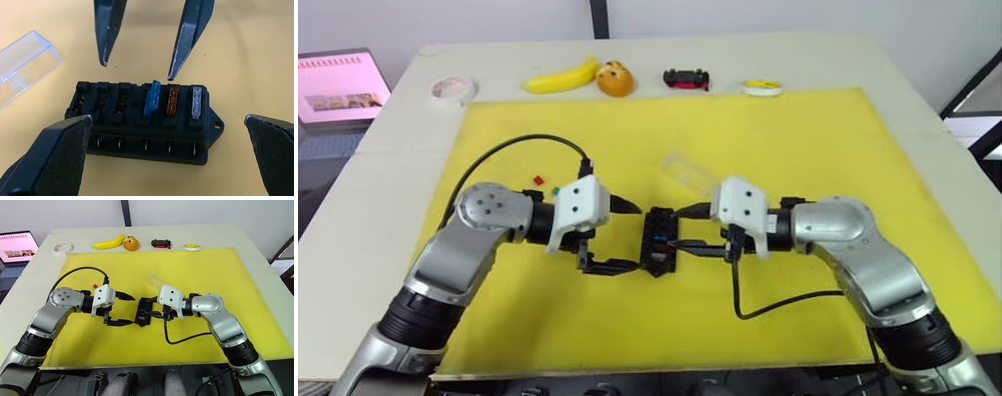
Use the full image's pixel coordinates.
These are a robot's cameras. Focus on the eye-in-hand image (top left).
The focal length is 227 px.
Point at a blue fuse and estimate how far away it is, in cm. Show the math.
Location: (152, 97)
Opposite edges: (150, 114), (155, 81)
Span in pixels = sqrt((155 - 150)^2 + (114 - 81)^2) = 33 px
Real span: about 2.1 cm
Distance from the camera = focal length * real span / span in pixels = 227 * 2.1 / 33 = 14.4 cm
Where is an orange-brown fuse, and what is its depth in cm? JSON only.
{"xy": [173, 99], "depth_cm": 13.0}
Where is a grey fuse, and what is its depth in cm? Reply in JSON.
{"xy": [196, 102], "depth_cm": 12.7}
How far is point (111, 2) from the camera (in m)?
0.13
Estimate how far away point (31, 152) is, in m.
0.07
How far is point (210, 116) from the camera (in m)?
0.14
